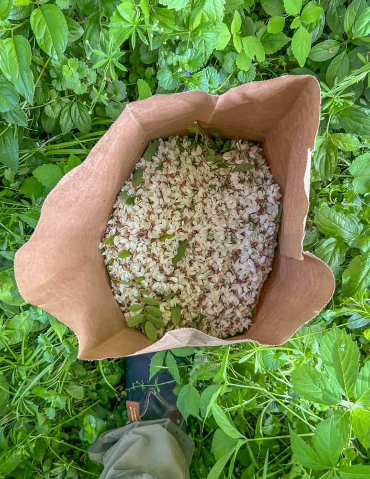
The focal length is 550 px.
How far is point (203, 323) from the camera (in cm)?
74.4
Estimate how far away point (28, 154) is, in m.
0.769
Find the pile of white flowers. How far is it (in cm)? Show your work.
Position in the image: (193, 238)
Opposite edges: (154, 337), (232, 141)
Span in the image = sqrt((232 - 154)^2 + (337 - 141)^2) = 211 px
Physical span: about 28.5 cm
Depth = focal length * physical span / span in the image = 550 * 28.5 / 211 = 74.3 cm
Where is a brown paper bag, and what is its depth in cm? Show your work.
Position in the image: (101, 181)
Opposite edges: (29, 301), (316, 131)
Span in the image = sqrt((316 - 29)^2 + (301 - 131)^2) = 334 px
Physical span: about 39.7 cm
Depth = focal length * physical span / span in the image = 550 * 39.7 / 334 = 65.4 cm
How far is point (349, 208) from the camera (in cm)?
69.9
